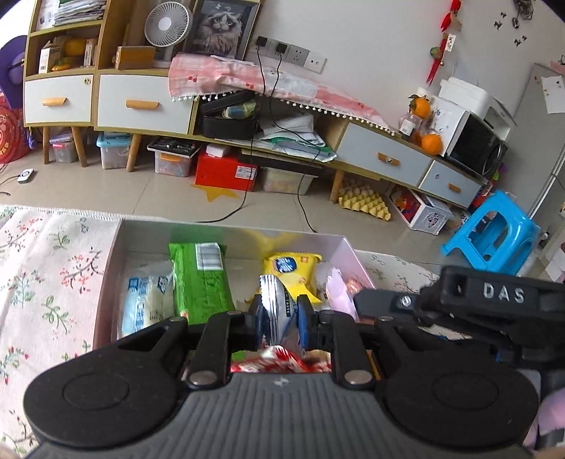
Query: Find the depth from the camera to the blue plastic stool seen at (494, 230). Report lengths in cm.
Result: The depth of the blue plastic stool seen at (494, 230) is 111.9 centimeters.
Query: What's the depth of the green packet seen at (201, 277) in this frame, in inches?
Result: From the viewpoint of this photo, the green packet seen at (201, 277) is 7.7 inches away.
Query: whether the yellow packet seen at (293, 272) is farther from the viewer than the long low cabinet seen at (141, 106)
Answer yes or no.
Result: no
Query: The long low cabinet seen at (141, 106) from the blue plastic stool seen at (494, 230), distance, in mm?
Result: distance from the long low cabinet seen at (141, 106) to the blue plastic stool seen at (494, 230) is roughly 1765 millimeters
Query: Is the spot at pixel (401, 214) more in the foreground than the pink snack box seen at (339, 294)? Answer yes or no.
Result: no
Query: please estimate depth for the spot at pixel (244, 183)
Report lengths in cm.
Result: Relative to the camera, the spot at pixel (244, 183) sits at a depth of 97.8 centimeters.
